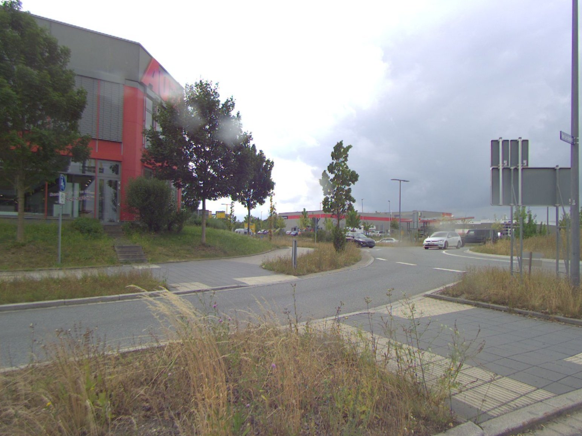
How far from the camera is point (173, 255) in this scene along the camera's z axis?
51.5ft

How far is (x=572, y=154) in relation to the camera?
756 centimetres

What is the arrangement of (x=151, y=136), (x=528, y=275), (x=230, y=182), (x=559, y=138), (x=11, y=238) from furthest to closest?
1. (x=230, y=182)
2. (x=151, y=136)
3. (x=11, y=238)
4. (x=528, y=275)
5. (x=559, y=138)

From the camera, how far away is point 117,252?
1435 cm

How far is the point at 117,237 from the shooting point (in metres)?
17.8

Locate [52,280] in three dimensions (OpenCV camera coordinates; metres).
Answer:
(-6.03, 1.51, 9.08)

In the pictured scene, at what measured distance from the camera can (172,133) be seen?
1645 cm

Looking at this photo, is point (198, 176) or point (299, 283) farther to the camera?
point (198, 176)

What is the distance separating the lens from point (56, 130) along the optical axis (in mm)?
15237

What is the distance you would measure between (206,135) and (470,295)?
12694 mm

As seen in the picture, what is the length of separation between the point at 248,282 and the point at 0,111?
1077 cm

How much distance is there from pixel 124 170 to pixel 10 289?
15950 mm

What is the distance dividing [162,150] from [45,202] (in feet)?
37.1

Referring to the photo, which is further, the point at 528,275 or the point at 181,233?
the point at 181,233

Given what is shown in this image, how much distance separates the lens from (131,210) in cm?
2004

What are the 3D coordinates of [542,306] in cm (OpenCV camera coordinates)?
(422, 143, 644)

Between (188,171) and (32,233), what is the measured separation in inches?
278

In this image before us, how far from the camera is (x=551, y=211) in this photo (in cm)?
901

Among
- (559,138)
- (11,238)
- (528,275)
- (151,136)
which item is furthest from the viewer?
(151,136)

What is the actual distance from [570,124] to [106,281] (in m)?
10.8

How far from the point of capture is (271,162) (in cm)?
3183

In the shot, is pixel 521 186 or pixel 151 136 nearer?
pixel 521 186

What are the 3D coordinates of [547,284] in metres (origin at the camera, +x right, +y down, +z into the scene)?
(4.93, 1.23, 7.36)
